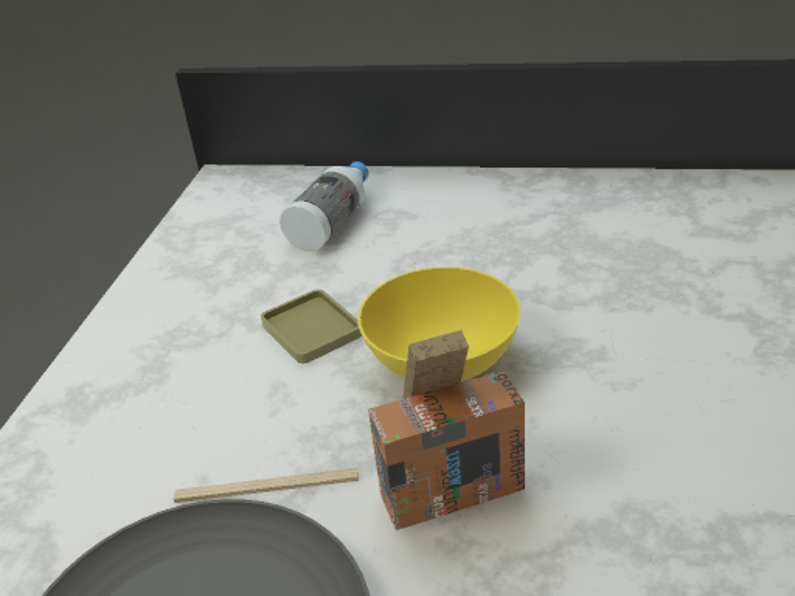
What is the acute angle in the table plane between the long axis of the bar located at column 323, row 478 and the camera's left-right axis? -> 5 degrees
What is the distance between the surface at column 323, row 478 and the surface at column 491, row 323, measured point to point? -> 26.0 cm
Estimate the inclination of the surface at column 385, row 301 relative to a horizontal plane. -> 69 degrees
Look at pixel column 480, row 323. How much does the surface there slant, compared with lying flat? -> 45 degrees
